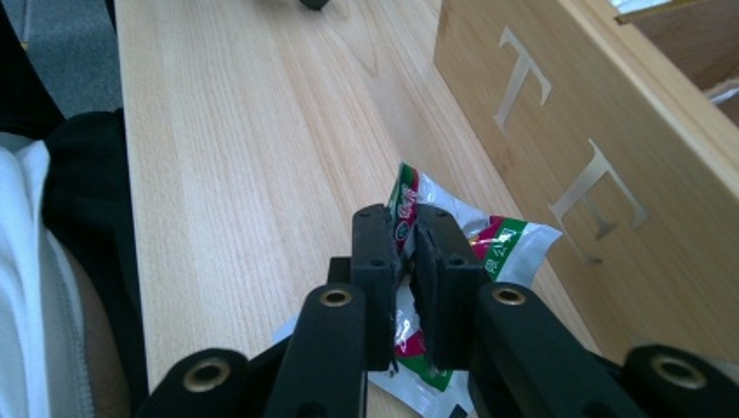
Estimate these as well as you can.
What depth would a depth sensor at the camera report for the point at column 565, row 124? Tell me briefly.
Roughly 11.7 cm from the viewpoint.
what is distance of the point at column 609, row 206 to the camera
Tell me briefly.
11.0 cm or so.
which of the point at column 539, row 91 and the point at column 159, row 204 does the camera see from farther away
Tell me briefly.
The point at column 159, row 204 is more distant.
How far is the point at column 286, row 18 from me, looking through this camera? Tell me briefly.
Around 21.8 cm.
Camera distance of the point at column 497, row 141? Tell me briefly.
Close to 15.9 cm.
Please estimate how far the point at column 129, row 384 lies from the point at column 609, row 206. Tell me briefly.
~20.9 cm
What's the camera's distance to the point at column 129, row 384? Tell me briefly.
Somewhere near 17.5 cm.
